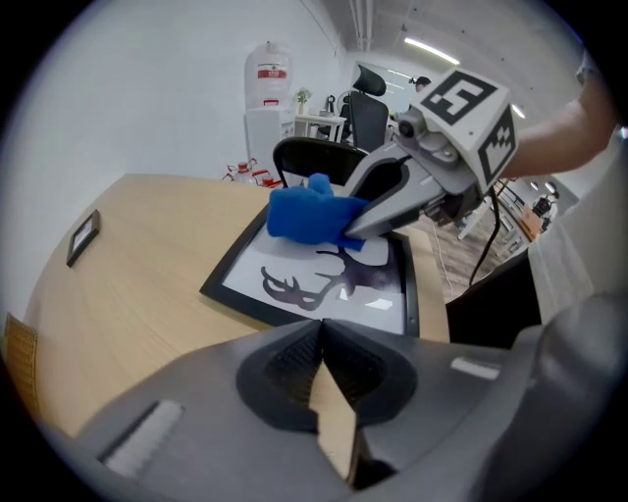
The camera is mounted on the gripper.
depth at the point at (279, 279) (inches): 5
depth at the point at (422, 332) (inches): 5
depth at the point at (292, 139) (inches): 16
